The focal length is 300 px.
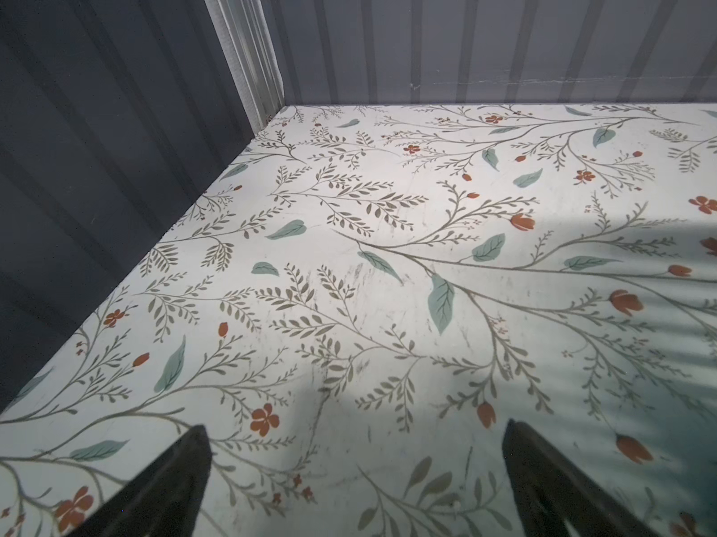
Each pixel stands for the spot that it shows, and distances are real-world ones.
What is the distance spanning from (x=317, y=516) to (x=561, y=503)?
96mm

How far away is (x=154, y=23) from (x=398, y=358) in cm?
34.8

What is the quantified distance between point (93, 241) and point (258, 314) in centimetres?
17.6

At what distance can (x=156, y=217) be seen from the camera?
307mm

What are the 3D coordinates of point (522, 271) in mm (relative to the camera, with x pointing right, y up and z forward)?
(102, -2, 187)

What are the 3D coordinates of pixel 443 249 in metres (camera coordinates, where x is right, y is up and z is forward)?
(0.058, 0.012, 0.207)

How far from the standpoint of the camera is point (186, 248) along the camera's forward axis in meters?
0.243

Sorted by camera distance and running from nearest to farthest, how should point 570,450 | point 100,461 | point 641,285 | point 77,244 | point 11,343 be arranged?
point 570,450
point 100,461
point 641,285
point 11,343
point 77,244

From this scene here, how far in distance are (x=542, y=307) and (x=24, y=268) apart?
33.9cm

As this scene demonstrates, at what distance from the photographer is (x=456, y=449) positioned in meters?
0.132

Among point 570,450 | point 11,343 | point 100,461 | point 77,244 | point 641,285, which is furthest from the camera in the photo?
point 77,244

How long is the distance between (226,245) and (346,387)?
149 mm

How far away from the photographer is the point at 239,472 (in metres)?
0.139

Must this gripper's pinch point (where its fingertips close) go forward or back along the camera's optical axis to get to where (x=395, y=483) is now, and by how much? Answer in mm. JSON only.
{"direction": "forward", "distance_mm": 34}

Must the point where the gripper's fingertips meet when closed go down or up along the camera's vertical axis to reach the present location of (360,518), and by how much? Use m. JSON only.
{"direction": "down", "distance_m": 0.044}

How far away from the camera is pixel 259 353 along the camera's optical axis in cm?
17.6

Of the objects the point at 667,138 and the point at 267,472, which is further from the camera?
the point at 667,138

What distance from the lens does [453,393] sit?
0.148 metres

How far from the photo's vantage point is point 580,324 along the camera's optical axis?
0.161 metres

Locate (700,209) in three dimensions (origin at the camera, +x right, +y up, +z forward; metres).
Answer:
(0.226, 0.037, 0.200)

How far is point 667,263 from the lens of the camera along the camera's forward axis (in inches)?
6.99

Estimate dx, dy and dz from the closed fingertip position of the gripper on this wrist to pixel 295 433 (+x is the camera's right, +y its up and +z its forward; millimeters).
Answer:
(-29, -24, 52)

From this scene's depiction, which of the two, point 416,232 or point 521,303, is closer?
point 521,303

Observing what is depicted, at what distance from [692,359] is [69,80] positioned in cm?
41.6

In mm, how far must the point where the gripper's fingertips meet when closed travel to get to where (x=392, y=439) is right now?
53

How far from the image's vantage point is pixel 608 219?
205 millimetres
